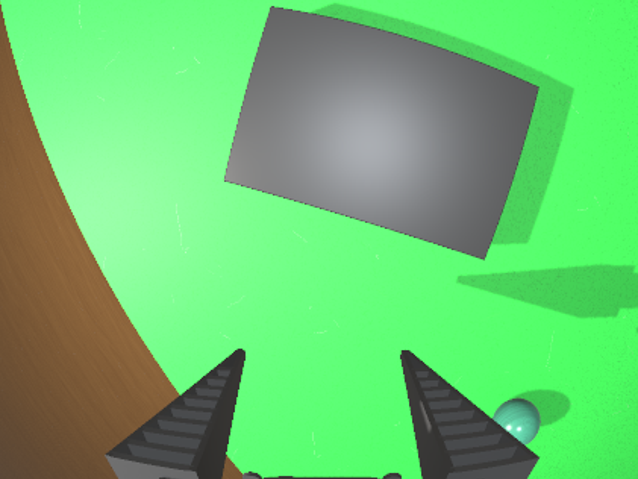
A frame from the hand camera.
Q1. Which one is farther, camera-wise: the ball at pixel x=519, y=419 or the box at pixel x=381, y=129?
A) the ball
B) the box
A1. A

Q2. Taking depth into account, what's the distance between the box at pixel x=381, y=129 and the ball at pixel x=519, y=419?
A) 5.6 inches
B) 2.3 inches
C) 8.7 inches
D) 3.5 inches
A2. C

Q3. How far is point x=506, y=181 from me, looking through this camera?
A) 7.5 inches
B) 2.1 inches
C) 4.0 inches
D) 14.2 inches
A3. A

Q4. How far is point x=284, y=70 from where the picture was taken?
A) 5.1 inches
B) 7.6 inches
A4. B

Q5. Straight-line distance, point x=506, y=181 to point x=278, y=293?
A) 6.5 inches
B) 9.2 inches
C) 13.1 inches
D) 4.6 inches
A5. A

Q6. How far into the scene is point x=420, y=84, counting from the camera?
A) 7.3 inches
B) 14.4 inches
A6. A

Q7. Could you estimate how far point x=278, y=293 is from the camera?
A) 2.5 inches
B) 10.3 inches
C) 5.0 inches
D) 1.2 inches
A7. B

